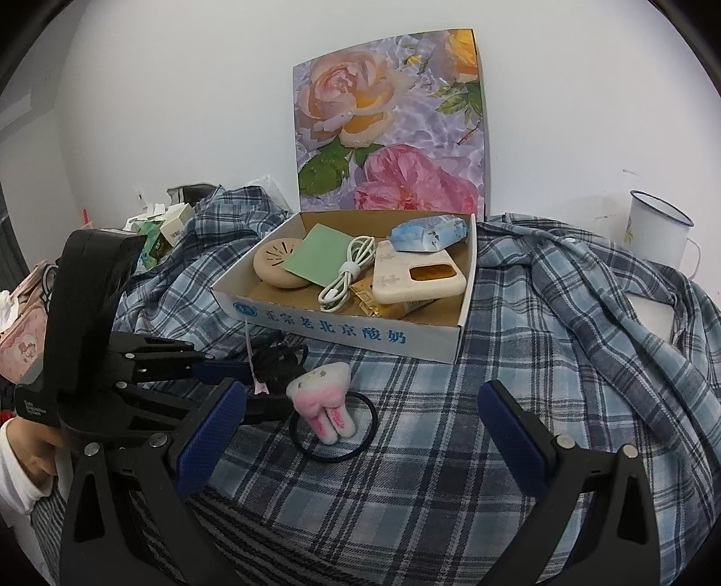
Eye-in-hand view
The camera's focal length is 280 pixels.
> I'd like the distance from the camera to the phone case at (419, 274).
215 mm
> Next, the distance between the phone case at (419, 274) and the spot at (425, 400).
97 mm
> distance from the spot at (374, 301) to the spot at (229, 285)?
159 mm
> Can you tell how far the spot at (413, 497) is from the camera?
119 mm
